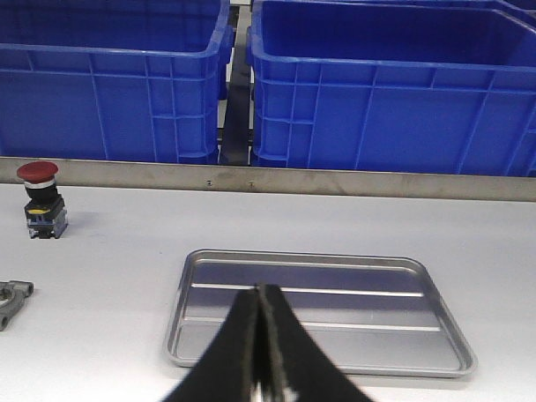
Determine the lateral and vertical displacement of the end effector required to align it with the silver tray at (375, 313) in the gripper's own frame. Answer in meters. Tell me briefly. Go 0.105 m to the right and 0.155 m down.
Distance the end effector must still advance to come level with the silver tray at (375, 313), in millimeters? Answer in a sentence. Projected onto the approach axis, the distance from the fingertips to the silver tray at (375, 313) comes to 227 mm.
